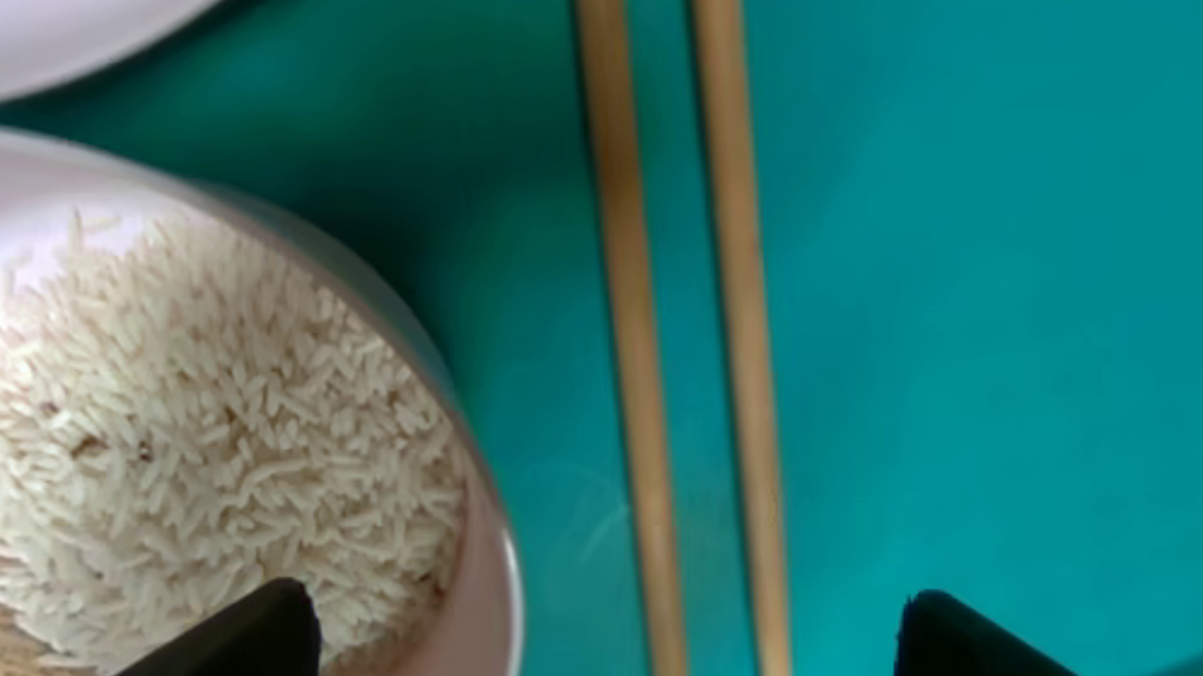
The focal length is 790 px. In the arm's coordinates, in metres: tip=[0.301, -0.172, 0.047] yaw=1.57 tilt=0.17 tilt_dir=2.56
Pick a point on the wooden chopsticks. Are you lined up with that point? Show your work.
Wooden chopsticks: at (634, 271)
Going straight down, the gripper lands at: (580, 446)
Offset right in the image: about 0.008 m
Offset up in the image: about 0.033 m
Image right, in the arm's axes = (cos(yaw), sin(yaw)) = (cos(1.57), sin(1.57)) = (0.001, 1.000)
Image up, in the arm's axes = (-sin(yaw), cos(yaw)) = (-1.000, 0.001)
Move = offset right * image right + offset up * image up = 0.008 * (0.001, 1.000) + 0.033 * (-1.000, 0.001) = (-0.033, 0.008) m
New position = tip + move = (0.301, -0.172) + (-0.033, 0.008) = (0.268, -0.164) m
Length of the move = sqrt((-0.033)^2 + 0.008^2) = 0.034 m
Lined up (within 0.02 m)? 0.034 >= 0.02, so no
